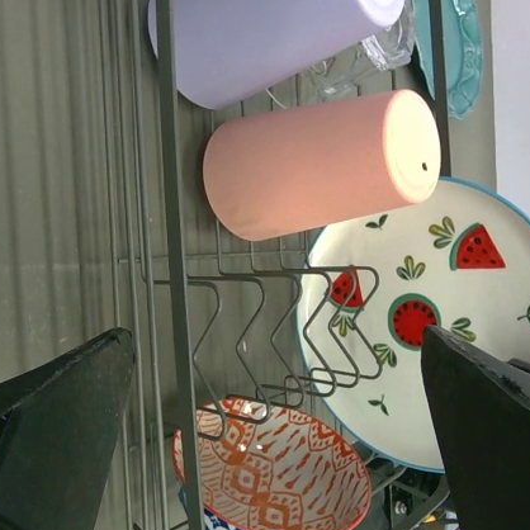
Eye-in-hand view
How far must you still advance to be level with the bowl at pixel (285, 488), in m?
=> About 0.020 m along the axis.
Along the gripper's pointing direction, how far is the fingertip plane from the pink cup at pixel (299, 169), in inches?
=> Estimated 5.5 in.
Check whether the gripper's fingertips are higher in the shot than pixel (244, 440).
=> Yes.
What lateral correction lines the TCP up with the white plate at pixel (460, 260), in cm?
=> Around 12.6 cm right.
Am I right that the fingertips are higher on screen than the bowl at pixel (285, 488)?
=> Yes.
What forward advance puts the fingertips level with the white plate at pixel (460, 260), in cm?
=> Estimated 14.2 cm.
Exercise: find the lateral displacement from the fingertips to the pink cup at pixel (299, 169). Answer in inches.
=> Should be 0.5 in right.
